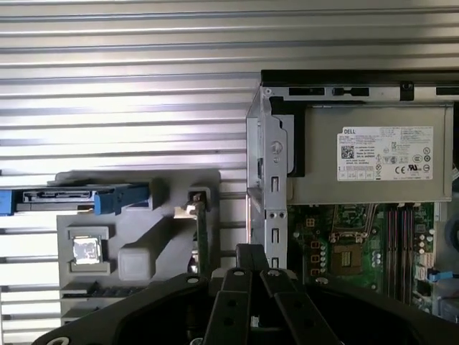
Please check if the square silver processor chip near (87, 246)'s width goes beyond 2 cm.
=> yes
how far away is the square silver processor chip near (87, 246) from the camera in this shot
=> 36.2 cm
